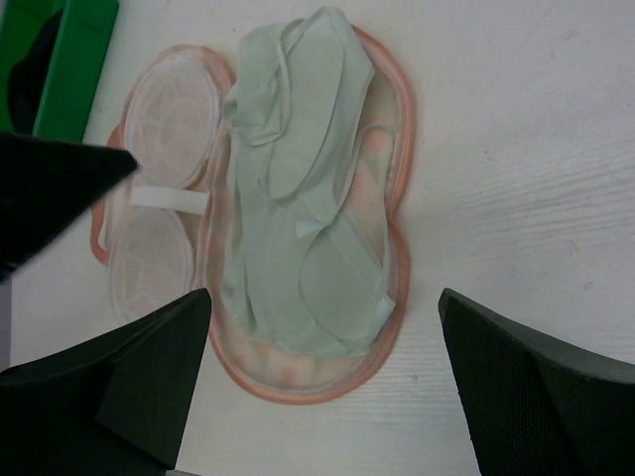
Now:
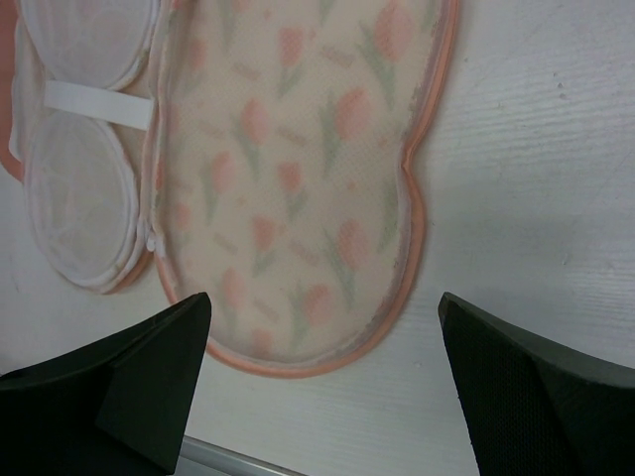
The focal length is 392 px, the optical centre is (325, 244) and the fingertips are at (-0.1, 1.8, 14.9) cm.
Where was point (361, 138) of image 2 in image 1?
[357, 204]
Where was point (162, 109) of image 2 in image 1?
[214, 198]
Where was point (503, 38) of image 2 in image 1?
[445, 126]
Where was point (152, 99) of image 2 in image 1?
[208, 192]
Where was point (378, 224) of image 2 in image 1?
[373, 265]
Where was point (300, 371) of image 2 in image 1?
[319, 396]
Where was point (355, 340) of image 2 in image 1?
[362, 362]
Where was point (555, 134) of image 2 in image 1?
[489, 184]
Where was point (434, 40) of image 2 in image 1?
[399, 133]
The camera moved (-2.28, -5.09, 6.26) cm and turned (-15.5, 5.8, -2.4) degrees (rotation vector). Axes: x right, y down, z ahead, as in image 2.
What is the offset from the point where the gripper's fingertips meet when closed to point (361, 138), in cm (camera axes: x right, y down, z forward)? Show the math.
In image 1: (357, 204)
Lens distortion: small
Corrected for the turn = (357, 204) rotated by (15.5, -5.8, 2.4) degrees = (322, 92)
Parallax in y = 92 - 138 = -46 px
Pixels from centre = 92 - 244 = -152 px
Depth = (focal length × move down - pixels from centre × move ahead) / parallax = (392 × (-5.09) - (-152) × 6.26) / (-46) = (-1995.28 - (-951.52)) / (-46) = -1043.76 / (-46) = 22.7 cm
Right of the camera = (x - centre x) × depth / focal length = (361 - 325) × 22.7 / 392 = 2.1 cm
Down from the camera = (y - centre y) × depth / focal length = (138 - 244) × 22.7 / 392 = -6.1 cm
Offset = (right, down, depth) - fingertips = (2.1, -6.1, 22.7) - (-0.1, 1.8, 14.9) = (2.2, -7.9, 7.8) cm
Between the fingers? no
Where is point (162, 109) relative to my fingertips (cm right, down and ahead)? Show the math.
In image 1: (214, 198)
Lens distortion: small
Corrected for the turn = (214, 198) rotated by (15.5, -5.8, 2.4) degrees = (164, 74)
Parallax in y = 74 - 109 = -35 px
Pixels from centre = 74 - 244 = -170 px
Depth = (focal length × move down - pixels from centre × move ahead) / parallax = (392 × (-5.09) - (-170) × 6.26) / (-35) = (-1995.28 - (-1064.2)) / (-35) = -931.08 / (-35) = 26.6 cm
Right of the camera ≈ -11.2 cm
Down from the camera ≈ -9.3 cm
Offset = (right, down, depth) - fingertips = (-11.2, -9.3, 26.6) - (-0.1, 1.8, 14.9) = (-11.1, -11.1, 11.7) cm
Between the fingers? no
